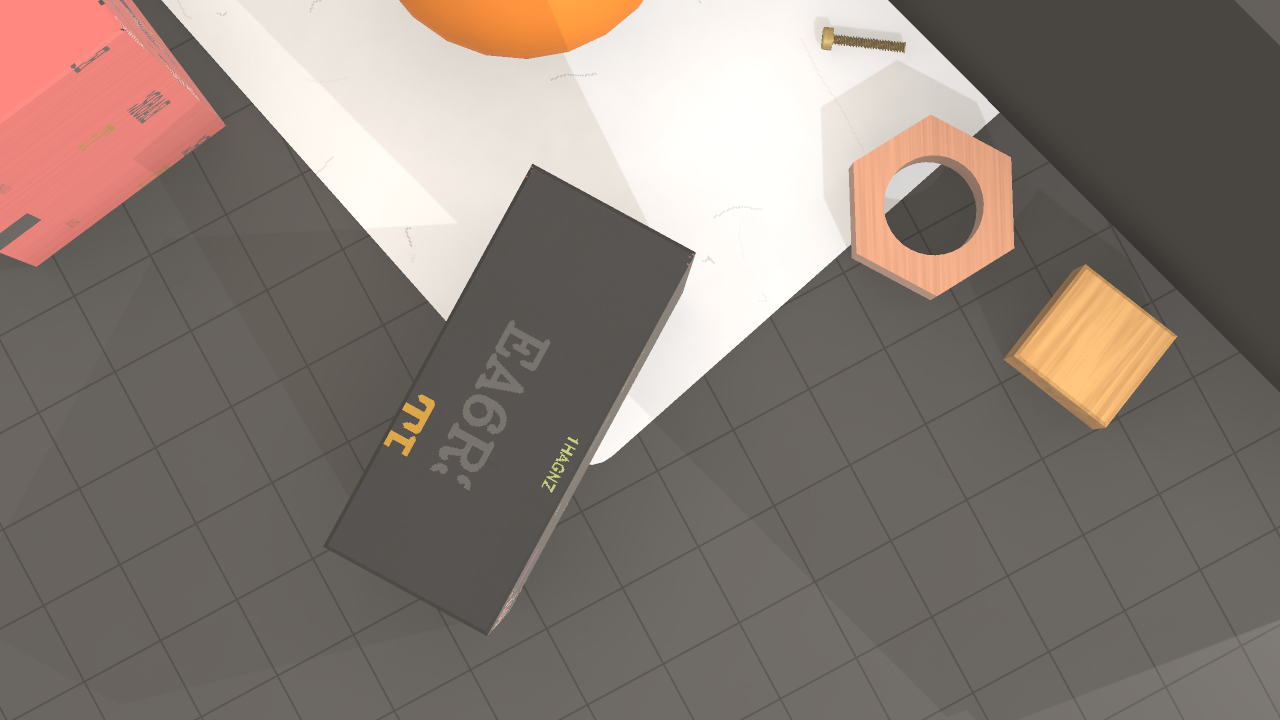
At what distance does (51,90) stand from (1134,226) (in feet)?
0.97

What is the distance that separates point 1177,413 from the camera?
100.1 centimetres

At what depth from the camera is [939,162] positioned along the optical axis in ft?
3.27

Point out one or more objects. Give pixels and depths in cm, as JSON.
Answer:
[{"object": "nut", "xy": [957, 156], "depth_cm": 98.1}, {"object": "bolt", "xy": [858, 42], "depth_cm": 99.9}]

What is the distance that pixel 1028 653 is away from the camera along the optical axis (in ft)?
3.28

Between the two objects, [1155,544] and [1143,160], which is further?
[1155,544]

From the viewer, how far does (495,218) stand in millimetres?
1001

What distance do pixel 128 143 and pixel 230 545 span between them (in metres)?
0.12

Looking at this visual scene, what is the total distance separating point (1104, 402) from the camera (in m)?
0.97

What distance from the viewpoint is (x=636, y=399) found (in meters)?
1.00

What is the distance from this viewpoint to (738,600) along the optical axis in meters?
1.00

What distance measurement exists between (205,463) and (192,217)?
0.06 meters

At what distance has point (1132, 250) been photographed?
3.288 feet

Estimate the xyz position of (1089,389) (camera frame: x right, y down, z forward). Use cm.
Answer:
(10.9, 0.7, 97.3)

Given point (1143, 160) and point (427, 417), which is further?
point (1143, 160)

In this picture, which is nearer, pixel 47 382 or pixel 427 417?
pixel 427 417

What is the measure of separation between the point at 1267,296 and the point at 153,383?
0.917 ft

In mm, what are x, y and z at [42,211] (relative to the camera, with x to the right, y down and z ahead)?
(-138, -34, 928)
